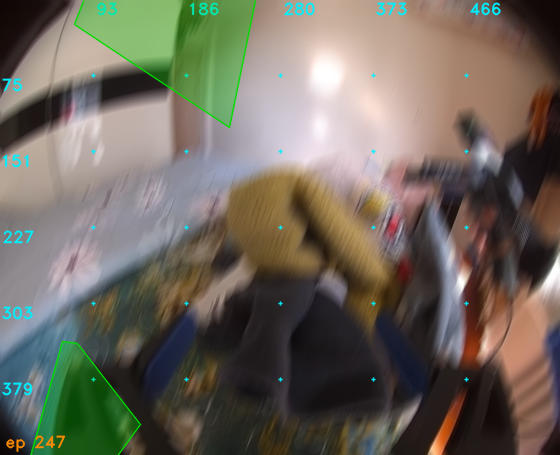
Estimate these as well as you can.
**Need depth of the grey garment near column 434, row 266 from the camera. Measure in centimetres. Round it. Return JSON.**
{"result_cm": 19}

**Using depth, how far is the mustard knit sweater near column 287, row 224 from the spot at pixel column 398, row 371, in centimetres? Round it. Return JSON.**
{"result_cm": 20}

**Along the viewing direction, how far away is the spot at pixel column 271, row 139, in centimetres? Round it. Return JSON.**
{"result_cm": 211}

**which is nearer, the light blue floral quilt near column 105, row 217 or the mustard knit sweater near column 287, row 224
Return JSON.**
{"result": "mustard knit sweater"}

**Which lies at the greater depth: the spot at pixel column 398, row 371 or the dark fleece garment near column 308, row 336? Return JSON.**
{"result": "dark fleece garment near column 308, row 336"}

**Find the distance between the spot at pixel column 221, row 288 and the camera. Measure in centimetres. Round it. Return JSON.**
{"result_cm": 35}

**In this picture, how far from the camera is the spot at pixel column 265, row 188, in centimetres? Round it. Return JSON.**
{"result_cm": 22}

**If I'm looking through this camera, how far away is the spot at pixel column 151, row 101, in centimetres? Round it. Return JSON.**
{"result_cm": 114}

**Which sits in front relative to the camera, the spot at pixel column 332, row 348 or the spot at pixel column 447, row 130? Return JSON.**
{"result": "spot at pixel column 332, row 348"}

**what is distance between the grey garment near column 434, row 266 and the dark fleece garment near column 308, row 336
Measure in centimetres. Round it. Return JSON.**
{"result_cm": 15}

